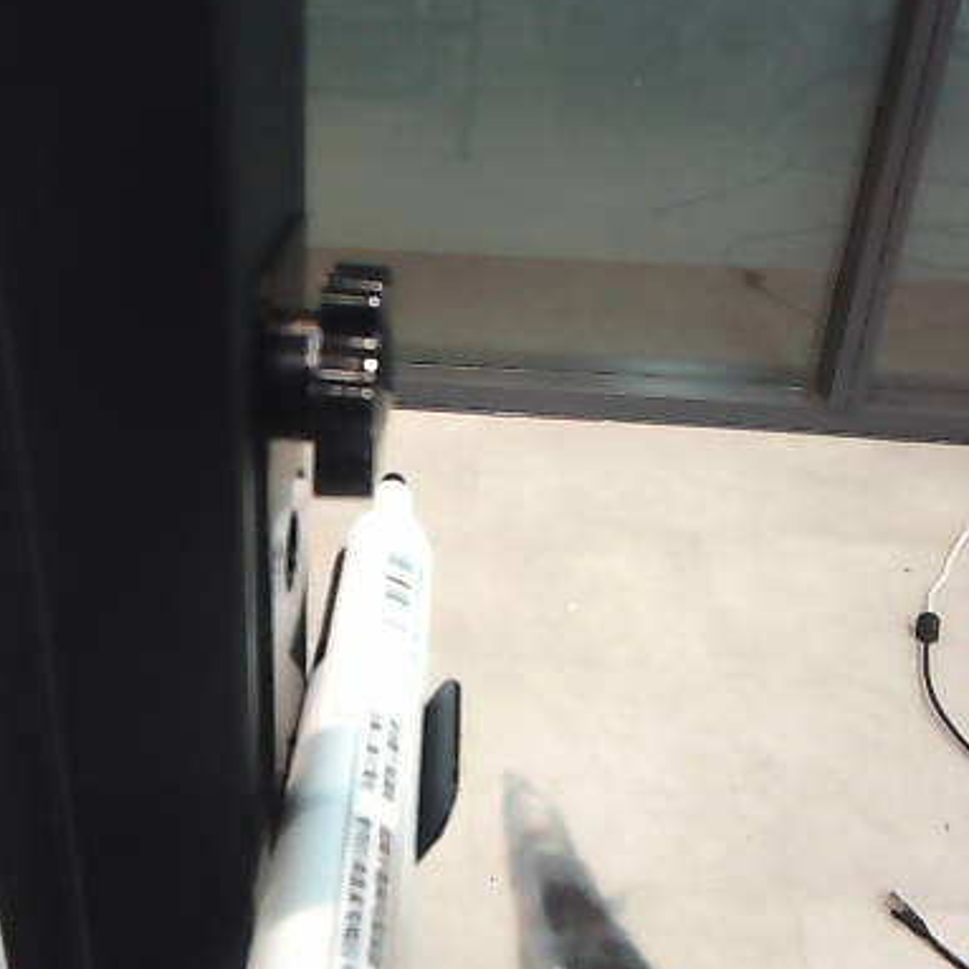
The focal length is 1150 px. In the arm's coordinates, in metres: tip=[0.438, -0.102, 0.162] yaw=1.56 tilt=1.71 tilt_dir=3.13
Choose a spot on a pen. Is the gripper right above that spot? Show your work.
Pen: at (363, 742)
Spot straight below the gripper: (228, 966)
Offset right in the image: about 0.012 m
Offset up in the image: about 0.027 m
Image right, in the arm's axes = (cos(yaw), sin(yaw)) = (cos(1.56), sin(1.56)) = (0.011, 1.000)
Image up, in the arm's axes = (-sin(yaw), cos(yaw)) = (-1.000, 0.011)
Move = offset right * image right + offset up * image up = 0.012 * (0.011, 1.000) + 0.027 * (-1.000, 0.011) = (-0.027, 0.012) m
Goal = tip + move = (0.438, -0.102) + (-0.027, 0.012) = (0.411, -0.090) m
Length of the move = sqrt((-0.027)^2 + 0.012^2) = 0.030 m
Lined up (within 0.02 m)? 0.030 >= 0.02, so no
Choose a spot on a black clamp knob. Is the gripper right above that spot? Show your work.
Black clamp knob: at (337, 345)
Spot straight below the gripper: (228, 966)
Offset right in the image: about 0.008 m
Offset up in the image: about 0.020 m
Image right, in the arm's axes = (cos(yaw), sin(yaw)) = (cos(1.56), sin(1.56)) = (0.011, 1.000)
Image up, in the arm's axes = (-sin(yaw), cos(yaw)) = (-1.000, 0.011)
Move = offset right * image right + offset up * image up = 0.008 * (0.011, 1.000) + 0.020 * (-1.000, 0.011) = (-0.020, 0.008) m
Goal = tip + move = (0.438, -0.102) + (-0.020, 0.008) = (0.418, -0.094) m
Length of the move = sqrt((-0.020)^2 + 0.008^2) = 0.022 m
Lined up (within 0.02 m)? 0.022 >= 0.02, so no
